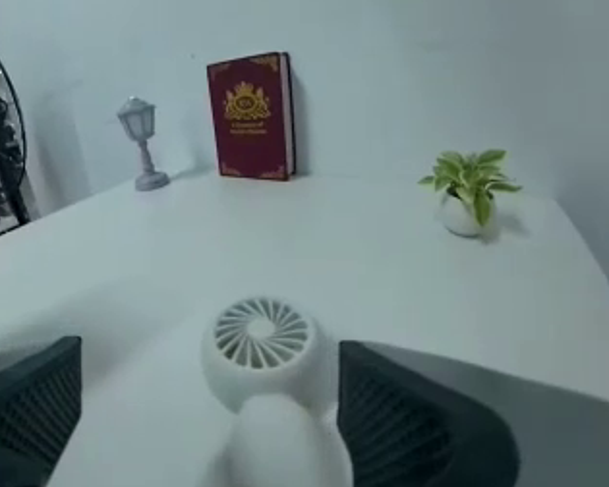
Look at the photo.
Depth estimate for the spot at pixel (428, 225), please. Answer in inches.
Its depth is about 14.1 inches.
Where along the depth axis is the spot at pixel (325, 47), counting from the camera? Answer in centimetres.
40.8 centimetres from the camera.
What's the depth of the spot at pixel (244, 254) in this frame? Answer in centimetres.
Around 31.6 centimetres.
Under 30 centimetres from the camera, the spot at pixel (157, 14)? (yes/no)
No.
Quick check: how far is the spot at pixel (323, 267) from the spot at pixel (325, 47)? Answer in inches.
Straight line: 13.6 inches.
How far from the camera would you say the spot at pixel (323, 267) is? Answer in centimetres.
29.4 centimetres from the camera.
